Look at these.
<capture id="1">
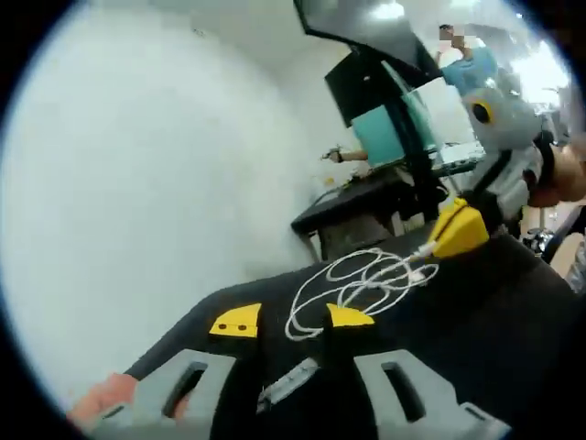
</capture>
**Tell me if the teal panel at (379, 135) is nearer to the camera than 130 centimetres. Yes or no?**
yes

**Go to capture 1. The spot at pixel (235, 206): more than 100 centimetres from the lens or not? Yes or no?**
no

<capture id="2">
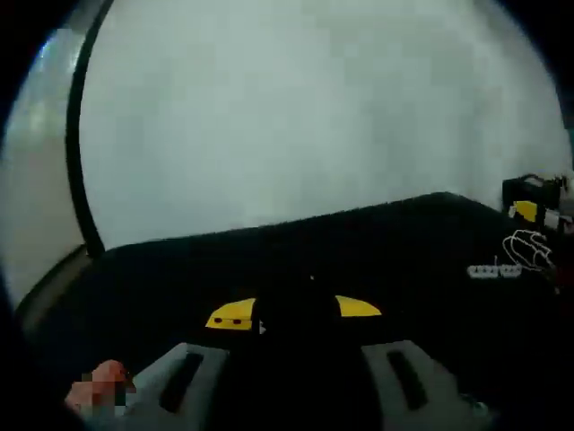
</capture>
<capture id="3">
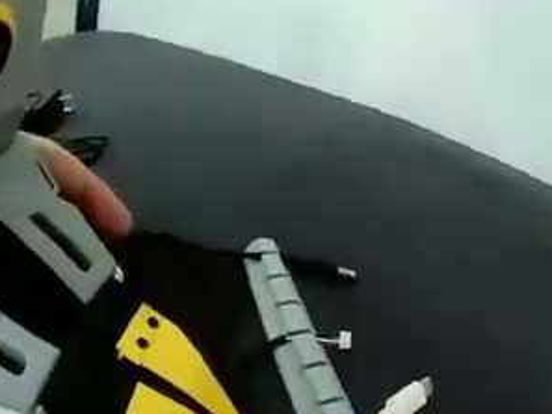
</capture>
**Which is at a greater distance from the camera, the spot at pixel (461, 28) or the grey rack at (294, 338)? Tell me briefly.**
The spot at pixel (461, 28) is the farther one.

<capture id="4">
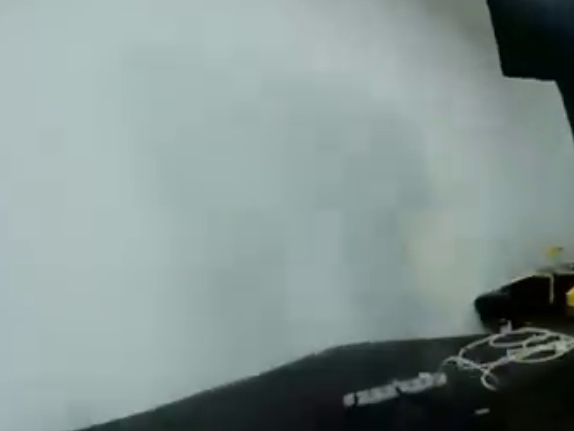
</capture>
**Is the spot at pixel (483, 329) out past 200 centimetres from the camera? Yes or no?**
no

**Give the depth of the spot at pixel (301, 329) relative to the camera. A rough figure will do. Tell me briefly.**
77 centimetres.

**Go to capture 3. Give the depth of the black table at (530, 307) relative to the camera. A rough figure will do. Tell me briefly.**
Roughly 19 centimetres.

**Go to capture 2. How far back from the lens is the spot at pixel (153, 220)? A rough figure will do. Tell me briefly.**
That's 43 centimetres.

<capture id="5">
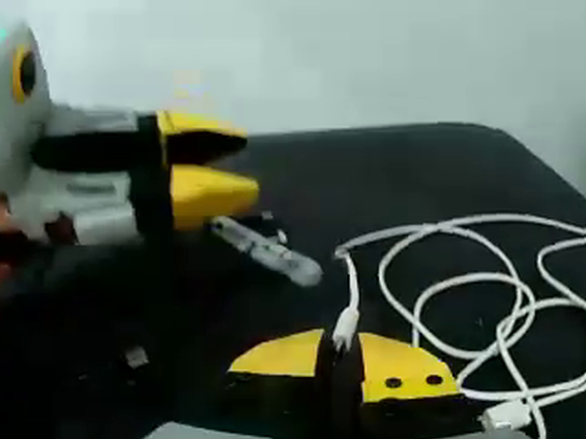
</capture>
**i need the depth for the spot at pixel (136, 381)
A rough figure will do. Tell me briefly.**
Depth: 20 centimetres.

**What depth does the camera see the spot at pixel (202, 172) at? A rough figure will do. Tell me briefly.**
About 20 centimetres.

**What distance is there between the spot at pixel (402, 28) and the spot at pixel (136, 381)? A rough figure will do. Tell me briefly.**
57 centimetres

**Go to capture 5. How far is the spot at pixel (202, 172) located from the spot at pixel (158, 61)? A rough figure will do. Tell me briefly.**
Just about 54 centimetres.

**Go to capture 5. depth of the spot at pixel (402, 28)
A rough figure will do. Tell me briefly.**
53 centimetres or so.

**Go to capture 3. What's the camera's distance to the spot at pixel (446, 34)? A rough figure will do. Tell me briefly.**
Close to 39 centimetres.

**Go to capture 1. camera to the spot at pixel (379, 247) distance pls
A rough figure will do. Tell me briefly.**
Somewhere near 36 centimetres.

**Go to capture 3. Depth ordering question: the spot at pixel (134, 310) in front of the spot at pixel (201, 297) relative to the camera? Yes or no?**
yes

